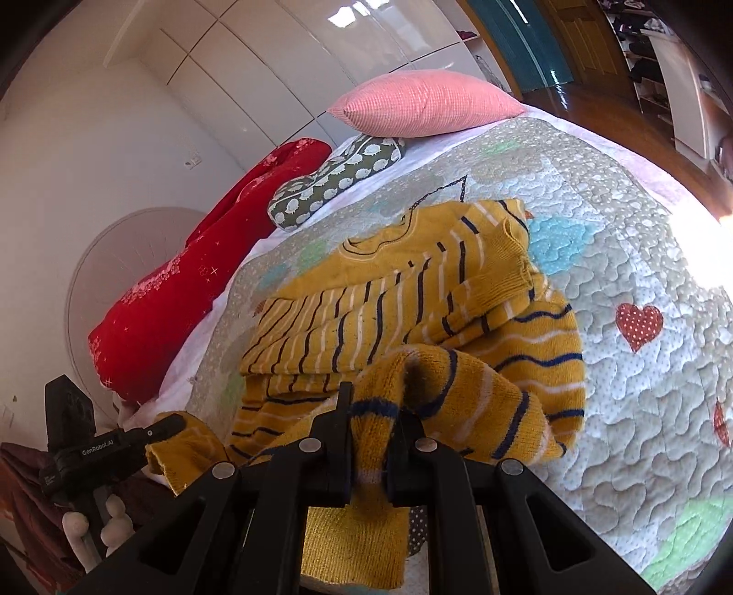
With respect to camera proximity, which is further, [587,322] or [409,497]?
[587,322]

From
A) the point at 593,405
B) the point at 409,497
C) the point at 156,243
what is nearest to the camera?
the point at 409,497

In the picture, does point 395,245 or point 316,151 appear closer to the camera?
point 395,245

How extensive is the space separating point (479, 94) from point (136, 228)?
1.870 meters

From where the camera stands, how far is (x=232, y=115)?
1731 millimetres

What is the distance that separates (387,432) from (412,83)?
61.5 centimetres

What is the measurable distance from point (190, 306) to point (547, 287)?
87.9 cm

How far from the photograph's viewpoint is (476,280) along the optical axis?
0.214m

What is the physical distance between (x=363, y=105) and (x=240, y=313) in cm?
50.8

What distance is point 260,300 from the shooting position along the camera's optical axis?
0.574 metres

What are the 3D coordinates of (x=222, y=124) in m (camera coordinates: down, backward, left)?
(-1.643, -1.792, 1.190)

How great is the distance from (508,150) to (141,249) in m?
1.856

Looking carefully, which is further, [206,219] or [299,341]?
[206,219]

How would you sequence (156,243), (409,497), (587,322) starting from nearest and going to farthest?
(409,497)
(587,322)
(156,243)

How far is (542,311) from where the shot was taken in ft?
0.600

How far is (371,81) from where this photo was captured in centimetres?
47.7

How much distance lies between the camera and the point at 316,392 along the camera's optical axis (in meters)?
0.288

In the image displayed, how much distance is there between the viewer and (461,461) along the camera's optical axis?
6.8 centimetres

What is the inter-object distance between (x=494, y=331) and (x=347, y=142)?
126.6 centimetres

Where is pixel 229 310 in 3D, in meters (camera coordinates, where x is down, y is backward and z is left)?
(-0.012, -0.658, 0.334)

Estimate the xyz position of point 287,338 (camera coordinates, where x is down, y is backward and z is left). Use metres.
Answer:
(0.029, -0.331, 0.090)

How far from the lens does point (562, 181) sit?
249 mm

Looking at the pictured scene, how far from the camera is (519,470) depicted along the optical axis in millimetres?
61
